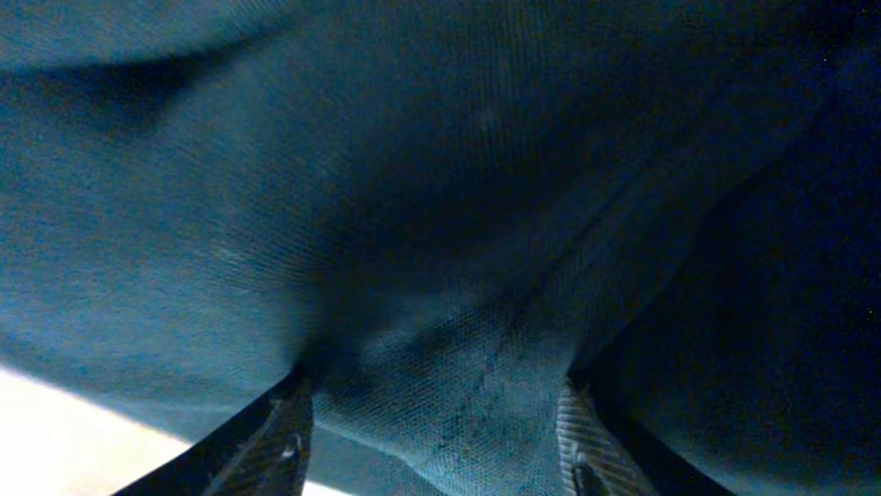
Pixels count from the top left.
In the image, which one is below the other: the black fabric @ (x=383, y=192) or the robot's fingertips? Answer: the robot's fingertips
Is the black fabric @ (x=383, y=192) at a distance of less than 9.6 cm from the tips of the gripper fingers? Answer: yes
